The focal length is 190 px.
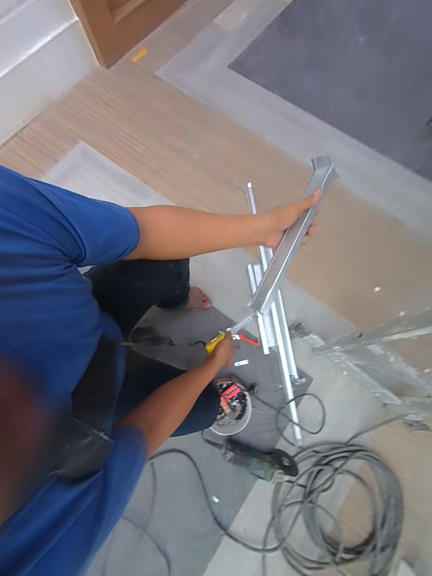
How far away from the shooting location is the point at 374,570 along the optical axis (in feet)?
2.124

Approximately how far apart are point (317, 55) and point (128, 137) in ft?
4.040

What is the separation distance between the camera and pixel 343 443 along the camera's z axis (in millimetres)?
727

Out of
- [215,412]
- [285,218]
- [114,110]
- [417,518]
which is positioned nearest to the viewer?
[285,218]

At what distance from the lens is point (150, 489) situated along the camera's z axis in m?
0.696

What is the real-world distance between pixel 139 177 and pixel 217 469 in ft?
4.446

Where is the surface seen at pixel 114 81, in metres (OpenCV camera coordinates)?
(-0.541, -1.106, 1.033)

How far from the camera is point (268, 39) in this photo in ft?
3.838

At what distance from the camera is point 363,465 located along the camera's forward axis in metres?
0.709

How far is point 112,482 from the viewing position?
0.793 ft

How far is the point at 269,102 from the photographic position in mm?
1183

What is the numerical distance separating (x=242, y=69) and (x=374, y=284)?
1389mm

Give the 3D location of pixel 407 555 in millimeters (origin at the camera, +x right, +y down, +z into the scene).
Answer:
(655, 914, 660)

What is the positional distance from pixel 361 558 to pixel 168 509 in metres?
0.672

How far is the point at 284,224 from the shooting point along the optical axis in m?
0.386

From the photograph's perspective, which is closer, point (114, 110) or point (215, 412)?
point (215, 412)

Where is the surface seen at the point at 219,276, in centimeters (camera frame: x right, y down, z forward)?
(1.7, -5.7, 91.3)

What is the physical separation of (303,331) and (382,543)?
743mm

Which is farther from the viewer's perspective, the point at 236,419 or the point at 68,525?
the point at 236,419

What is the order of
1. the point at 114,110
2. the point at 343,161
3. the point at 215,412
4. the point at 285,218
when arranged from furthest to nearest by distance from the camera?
1. the point at 343,161
2. the point at 114,110
3. the point at 215,412
4. the point at 285,218

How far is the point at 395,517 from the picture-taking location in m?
0.676

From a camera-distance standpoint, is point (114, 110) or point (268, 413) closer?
point (268, 413)

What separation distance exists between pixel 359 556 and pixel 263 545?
1.067 ft
